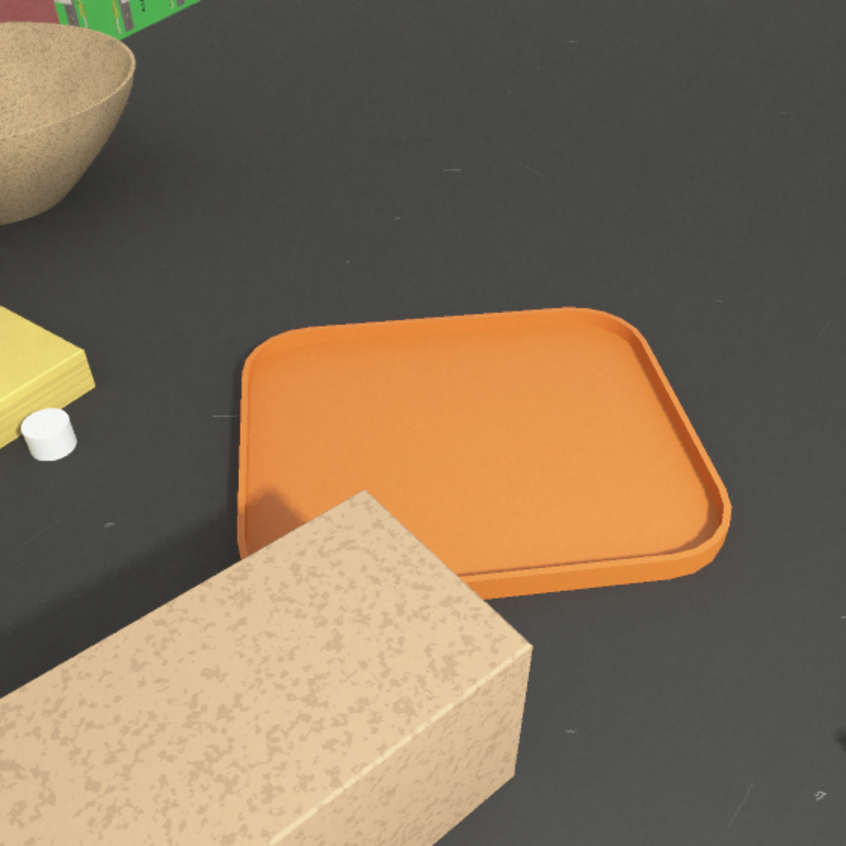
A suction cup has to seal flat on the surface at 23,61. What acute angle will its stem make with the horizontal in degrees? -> Approximately 34°
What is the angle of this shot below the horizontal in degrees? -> Approximately 42°
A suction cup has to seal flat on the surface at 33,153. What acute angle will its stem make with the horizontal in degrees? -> Approximately 29°
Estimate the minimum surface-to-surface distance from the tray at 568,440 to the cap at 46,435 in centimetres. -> Approximately 6.7 centimetres
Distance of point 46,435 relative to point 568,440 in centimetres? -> Approximately 20.4 centimetres
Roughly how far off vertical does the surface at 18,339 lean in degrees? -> Approximately 90°
